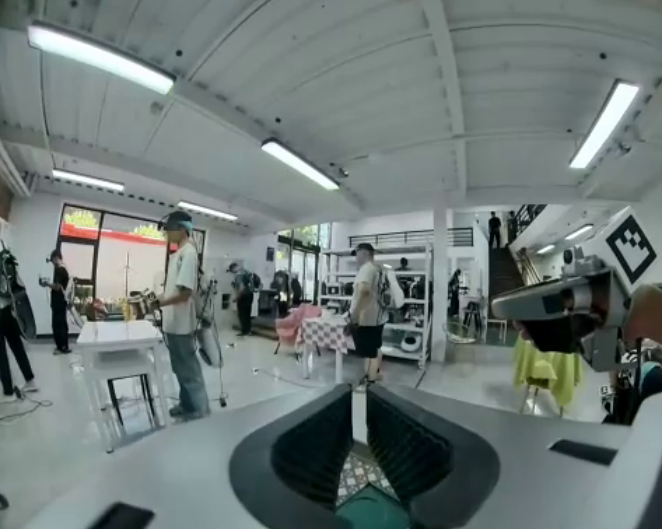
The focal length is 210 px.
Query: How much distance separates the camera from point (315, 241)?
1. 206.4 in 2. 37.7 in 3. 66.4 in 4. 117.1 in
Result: 1
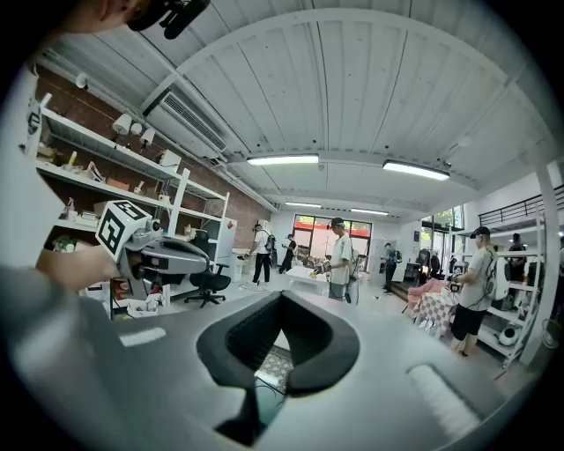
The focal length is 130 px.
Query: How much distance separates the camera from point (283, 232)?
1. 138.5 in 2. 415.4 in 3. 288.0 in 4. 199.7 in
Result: 4
